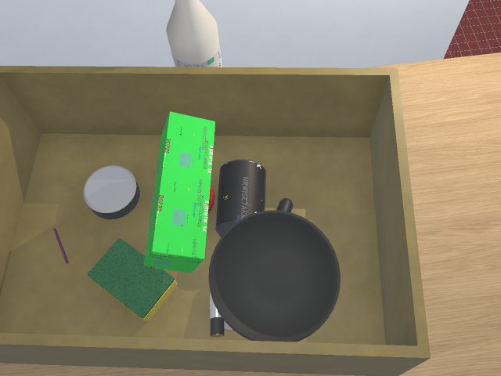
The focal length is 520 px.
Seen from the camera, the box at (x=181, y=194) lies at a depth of 0.682 m.
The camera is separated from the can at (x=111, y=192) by 0.817 m.
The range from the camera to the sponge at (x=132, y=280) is 0.755 m.
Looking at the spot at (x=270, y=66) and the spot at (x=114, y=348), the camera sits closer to the spot at (x=114, y=348).
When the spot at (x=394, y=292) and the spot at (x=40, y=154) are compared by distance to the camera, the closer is the spot at (x=394, y=292).
